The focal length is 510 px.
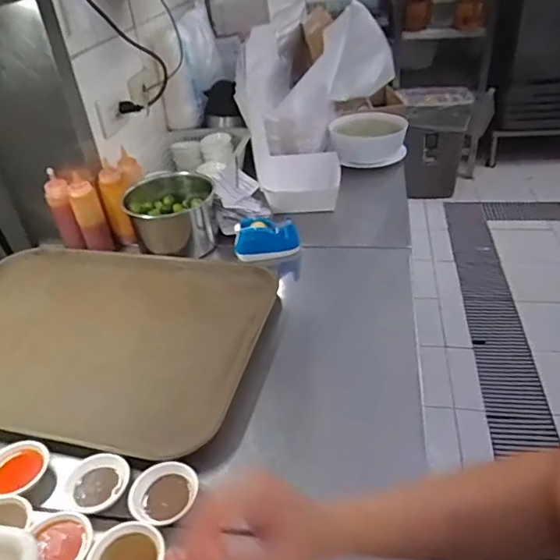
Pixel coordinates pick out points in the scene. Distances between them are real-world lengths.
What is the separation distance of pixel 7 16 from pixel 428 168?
229.7cm

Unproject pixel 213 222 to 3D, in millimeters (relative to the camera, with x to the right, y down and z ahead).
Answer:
(-135, -116, 1039)

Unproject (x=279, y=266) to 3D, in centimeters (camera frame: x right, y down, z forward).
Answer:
(-0.1, -2.6, 96.6)

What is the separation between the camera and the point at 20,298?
2.988 feet

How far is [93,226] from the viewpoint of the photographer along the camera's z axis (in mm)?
1001

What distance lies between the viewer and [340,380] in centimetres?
92.7

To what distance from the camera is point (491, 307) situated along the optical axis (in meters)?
2.113

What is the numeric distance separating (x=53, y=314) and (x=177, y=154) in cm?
56.9

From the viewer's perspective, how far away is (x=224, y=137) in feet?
4.122

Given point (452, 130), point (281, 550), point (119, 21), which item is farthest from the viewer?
point (452, 130)

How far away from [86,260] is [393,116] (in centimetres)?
79.7

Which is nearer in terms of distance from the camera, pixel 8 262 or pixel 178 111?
pixel 8 262

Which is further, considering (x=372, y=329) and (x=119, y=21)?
(x=119, y=21)

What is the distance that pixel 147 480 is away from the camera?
1.886 ft

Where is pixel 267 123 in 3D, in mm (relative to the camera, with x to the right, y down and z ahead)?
(-31, -377, 1237)

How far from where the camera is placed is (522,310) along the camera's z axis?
2.084 metres

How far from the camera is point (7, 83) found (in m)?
0.908

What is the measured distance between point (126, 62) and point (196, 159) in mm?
274

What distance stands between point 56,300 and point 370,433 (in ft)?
1.990

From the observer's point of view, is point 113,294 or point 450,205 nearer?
point 113,294

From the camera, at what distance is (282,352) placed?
36.27 inches

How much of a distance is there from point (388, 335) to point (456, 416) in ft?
3.094

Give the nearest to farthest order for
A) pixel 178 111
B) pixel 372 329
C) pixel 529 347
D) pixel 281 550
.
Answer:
1. pixel 281 550
2. pixel 372 329
3. pixel 178 111
4. pixel 529 347
